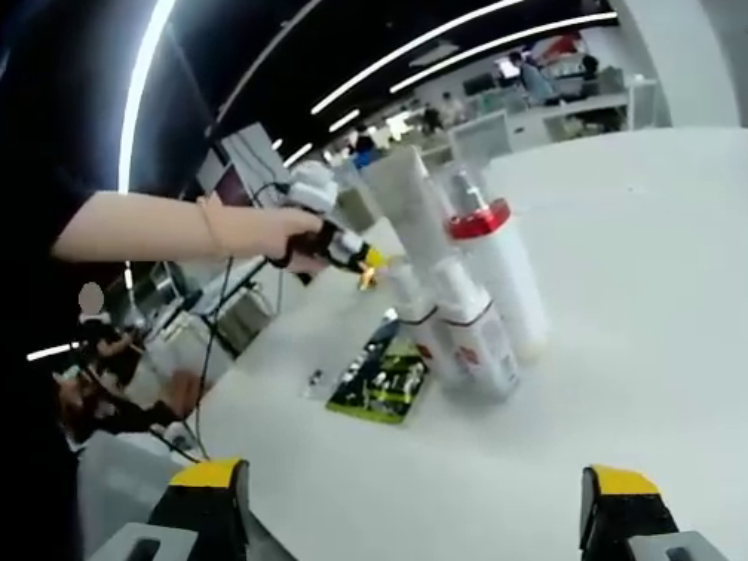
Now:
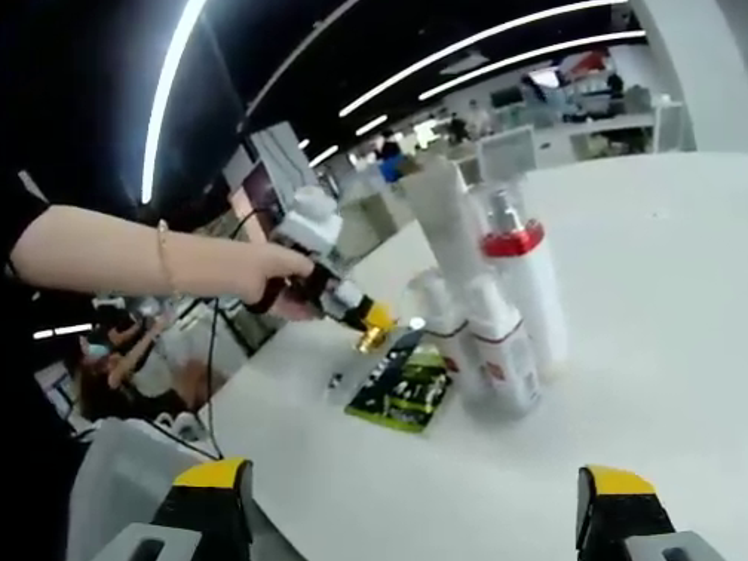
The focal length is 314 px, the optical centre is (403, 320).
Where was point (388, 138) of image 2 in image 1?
[361, 133]
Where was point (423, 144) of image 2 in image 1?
[397, 136]
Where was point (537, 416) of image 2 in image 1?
[518, 399]
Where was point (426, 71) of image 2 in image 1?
[396, 64]
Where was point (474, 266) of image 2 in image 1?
[439, 249]
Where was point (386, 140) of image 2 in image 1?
[360, 134]
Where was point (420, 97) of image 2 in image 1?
[391, 89]
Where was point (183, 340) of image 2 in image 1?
[169, 350]
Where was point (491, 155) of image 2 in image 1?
[465, 142]
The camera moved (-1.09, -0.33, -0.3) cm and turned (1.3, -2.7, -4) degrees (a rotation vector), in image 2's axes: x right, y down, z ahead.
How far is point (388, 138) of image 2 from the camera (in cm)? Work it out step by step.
Same point in image 1: (361, 133)
Lens distortion: too large to triangulate
Depth by eye ≈ 445.4 cm
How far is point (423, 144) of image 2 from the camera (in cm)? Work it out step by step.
Same point in image 1: (397, 136)
Lens distortion: too large to triangulate
Depth by eye ≈ 441.3 cm
